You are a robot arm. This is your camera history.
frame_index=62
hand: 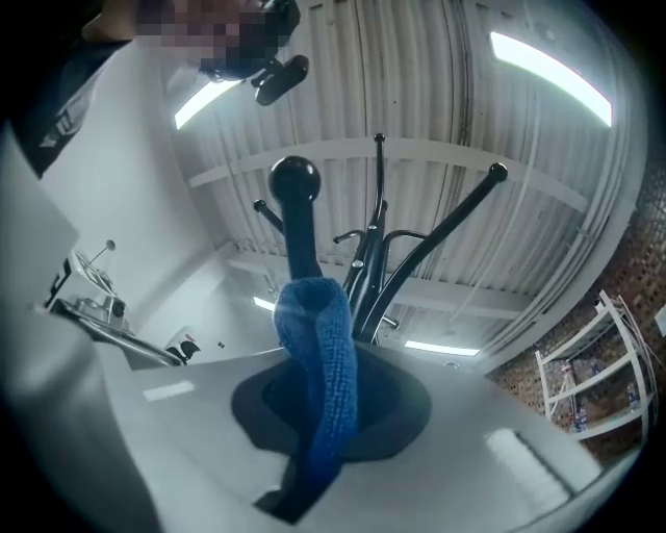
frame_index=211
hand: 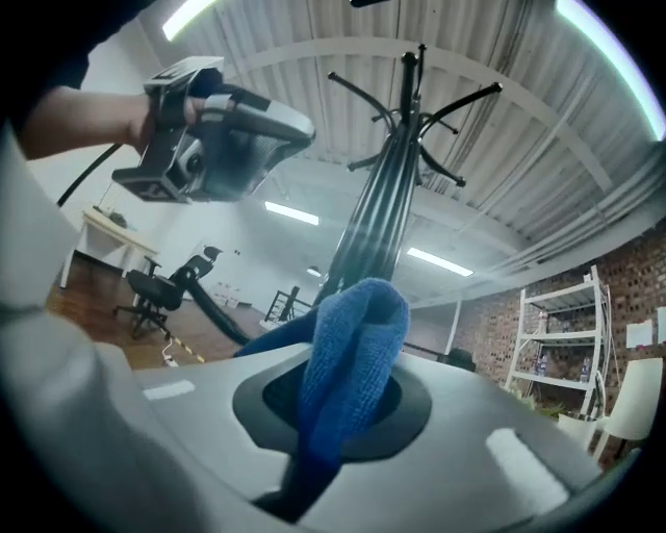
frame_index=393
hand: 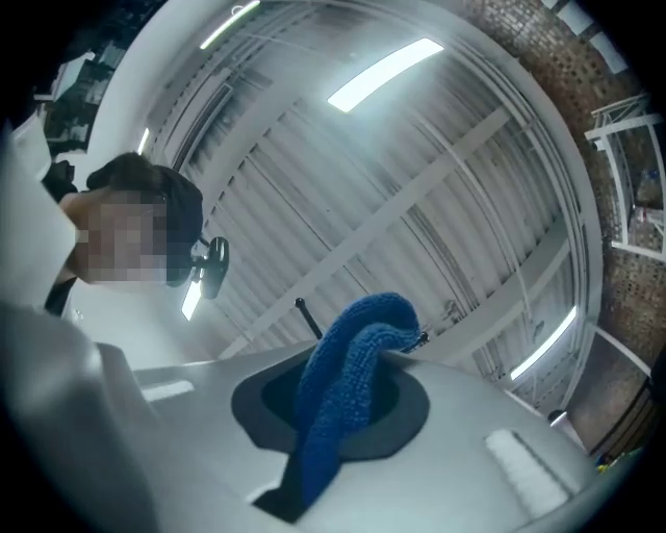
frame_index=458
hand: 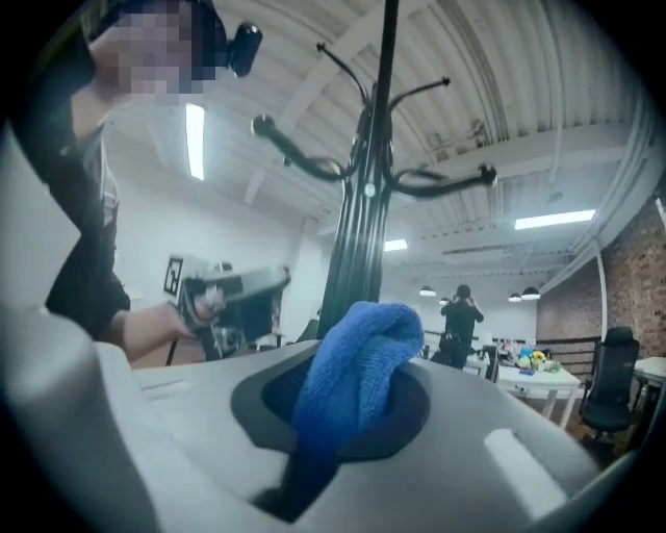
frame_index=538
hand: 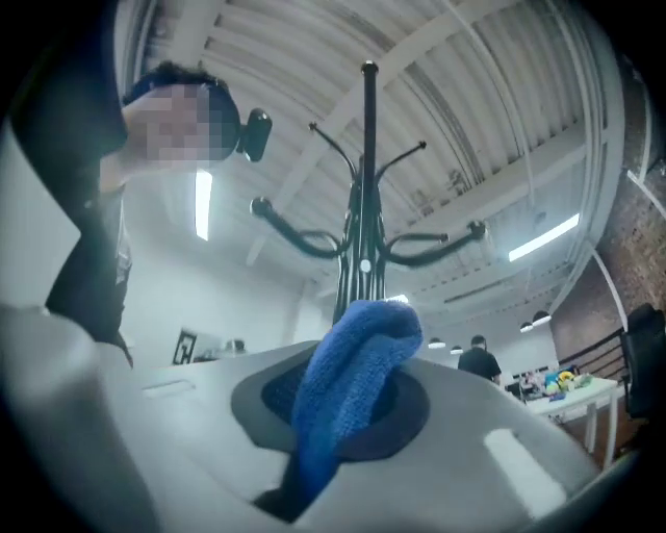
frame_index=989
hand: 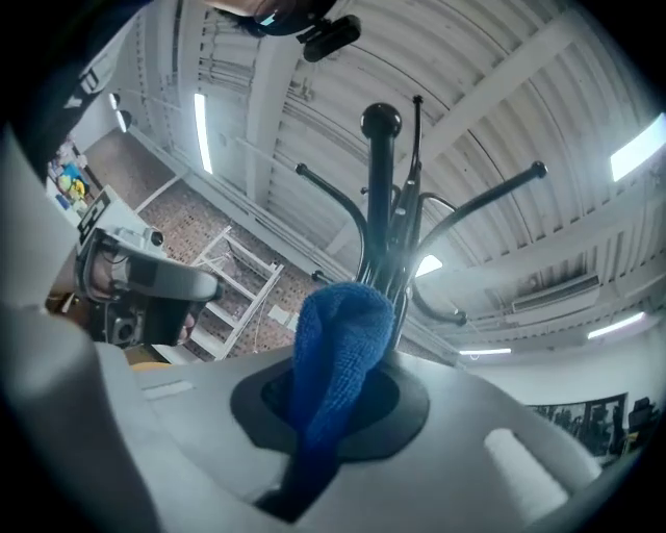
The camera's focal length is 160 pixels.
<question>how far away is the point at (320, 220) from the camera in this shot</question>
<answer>2.41 meters</answer>
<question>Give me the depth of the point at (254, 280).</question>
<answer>2.31 meters</answer>
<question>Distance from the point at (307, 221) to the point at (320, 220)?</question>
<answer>0.26 meters</answer>
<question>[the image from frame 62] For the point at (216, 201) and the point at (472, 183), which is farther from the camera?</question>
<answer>the point at (216, 201)</answer>
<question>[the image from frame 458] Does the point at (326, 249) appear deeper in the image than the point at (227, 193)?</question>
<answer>yes</answer>
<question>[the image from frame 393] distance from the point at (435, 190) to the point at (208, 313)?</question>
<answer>3.37 meters</answer>
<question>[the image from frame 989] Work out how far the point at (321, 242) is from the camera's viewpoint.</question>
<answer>2.81 meters</answer>
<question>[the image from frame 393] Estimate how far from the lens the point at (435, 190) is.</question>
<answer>1.23 meters</answer>
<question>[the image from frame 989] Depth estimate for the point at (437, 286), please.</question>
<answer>2.22 meters</answer>
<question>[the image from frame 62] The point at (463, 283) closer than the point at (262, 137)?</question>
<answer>no</answer>
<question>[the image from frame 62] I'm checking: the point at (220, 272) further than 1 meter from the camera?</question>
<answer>yes</answer>
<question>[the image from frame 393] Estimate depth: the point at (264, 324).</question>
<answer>1.63 meters</answer>
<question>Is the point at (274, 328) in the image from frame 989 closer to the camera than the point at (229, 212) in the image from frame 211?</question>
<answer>yes</answer>
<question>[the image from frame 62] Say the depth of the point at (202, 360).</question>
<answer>2.32 meters</answer>
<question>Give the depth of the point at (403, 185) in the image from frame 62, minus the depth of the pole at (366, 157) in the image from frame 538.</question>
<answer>1.17 meters</answer>
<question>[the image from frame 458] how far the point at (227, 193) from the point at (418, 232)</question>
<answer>3.56 meters</answer>
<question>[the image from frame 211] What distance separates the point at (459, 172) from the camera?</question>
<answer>1.35 meters</answer>
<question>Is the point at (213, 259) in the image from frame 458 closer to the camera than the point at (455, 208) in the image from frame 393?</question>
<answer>no</answer>
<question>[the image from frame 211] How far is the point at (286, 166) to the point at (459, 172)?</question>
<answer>2.37 meters</answer>
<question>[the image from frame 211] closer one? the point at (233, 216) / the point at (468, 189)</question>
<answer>the point at (468, 189)</answer>
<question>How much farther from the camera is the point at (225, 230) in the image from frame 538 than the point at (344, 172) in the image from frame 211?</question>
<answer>0.36 meters</answer>
